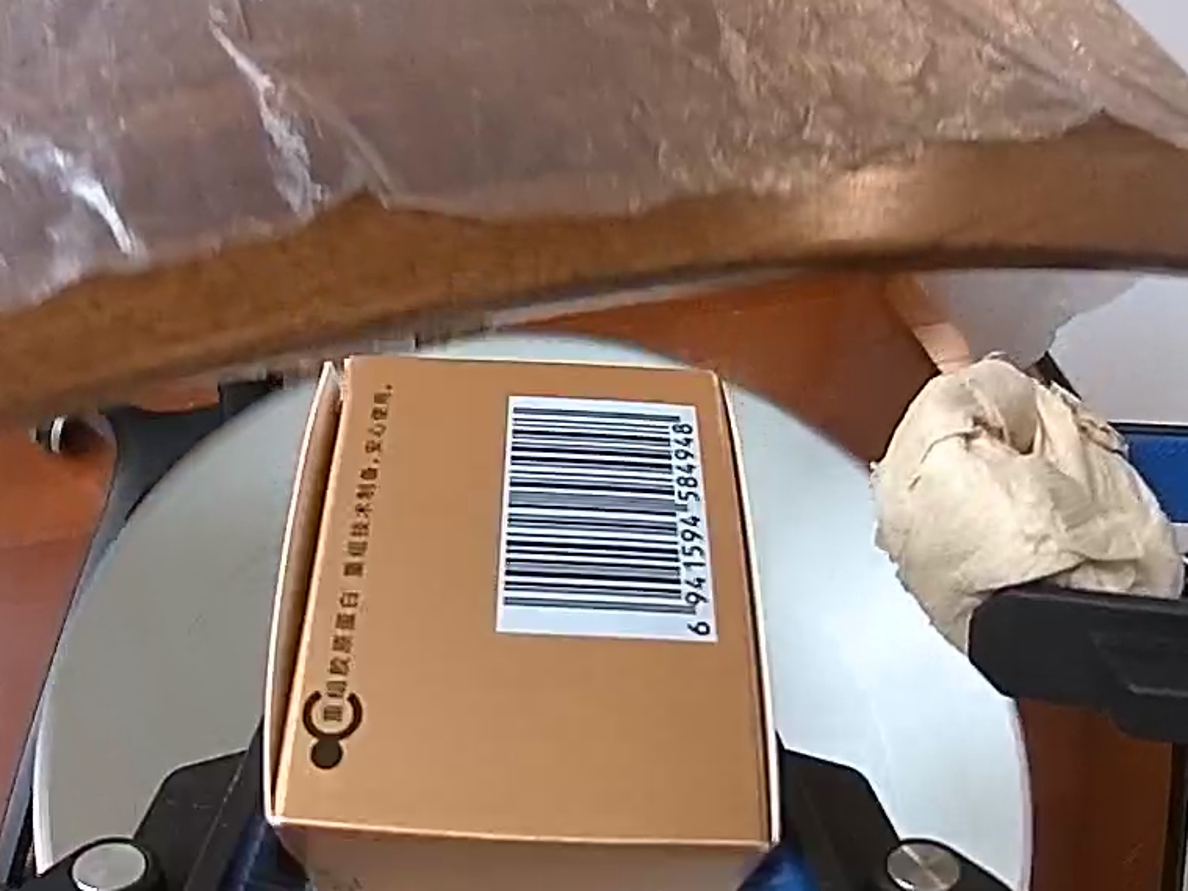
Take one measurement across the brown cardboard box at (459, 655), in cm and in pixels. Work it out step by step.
Physical size ≈ 4.5 cm
Endpoints: (273, 653), (760, 659)
Size in the image = √((760 - 273)² + (659 - 653)²) = 487 px
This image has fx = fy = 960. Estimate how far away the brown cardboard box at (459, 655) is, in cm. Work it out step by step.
Depth = focal length · physical size / size in the image = 960 · 4.5 / 487 = 8.9 cm
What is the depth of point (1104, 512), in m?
0.130
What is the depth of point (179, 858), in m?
0.078
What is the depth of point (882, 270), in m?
0.207
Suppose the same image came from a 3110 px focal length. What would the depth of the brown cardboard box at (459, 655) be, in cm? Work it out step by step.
Depth = focal length · physical size / size in the image = 3110 · 4.5 / 487 = 28.7 cm
